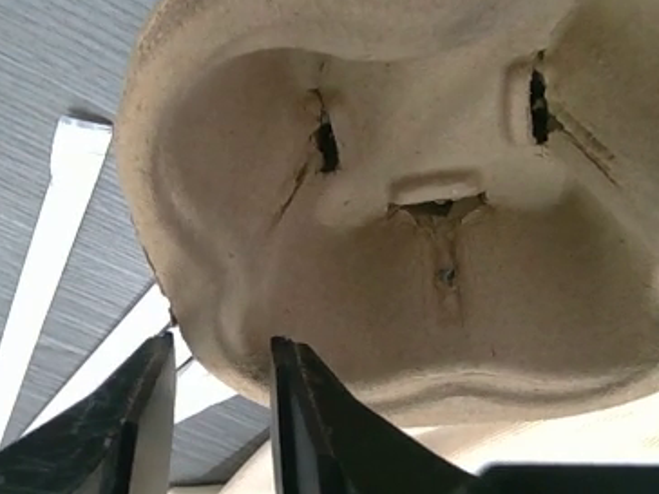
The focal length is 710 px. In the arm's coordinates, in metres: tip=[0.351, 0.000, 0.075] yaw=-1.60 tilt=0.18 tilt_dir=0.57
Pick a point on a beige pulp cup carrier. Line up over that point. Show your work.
Beige pulp cup carrier: pixel (435, 107)
Spot straight below the gripper: (251, 185)
Error right in the image ≈ 0.039 m
Error up in the image ≈ 0.043 m
Image right, in the arm's axes = (cos(yaw), sin(yaw)) = (cos(-1.60), sin(-1.60)) = (-0.029, -1.000)
Image up, in the arm's axes = (-sin(yaw), cos(yaw)) = (1.000, -0.029)
Move = error right × image right + error up × image up = 0.039 × (-0.029, -1.000) + 0.043 × (1.000, -0.029) = (0.042, -0.040) m
New position = tip + move = (0.351, 0.000) + (0.042, -0.040) = (0.393, -0.040) m
Distance to move = √(0.042² + (-0.040)²) = 0.058 m
Lined up before the move (within 0.02 m)? 0.058 ≥ 0.02, so no
